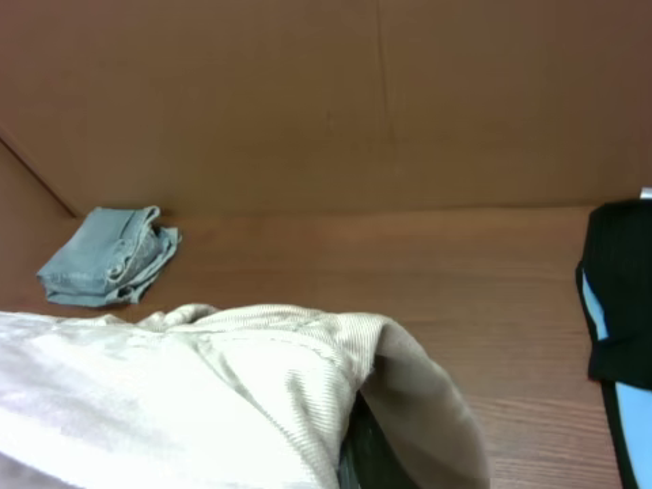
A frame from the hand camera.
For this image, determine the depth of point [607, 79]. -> Approx. 61.8 centimeters.
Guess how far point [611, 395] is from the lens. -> Approx. 56.0 centimeters.
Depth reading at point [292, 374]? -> Approx. 8.6 centimeters.
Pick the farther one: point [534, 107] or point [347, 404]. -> Point [534, 107].
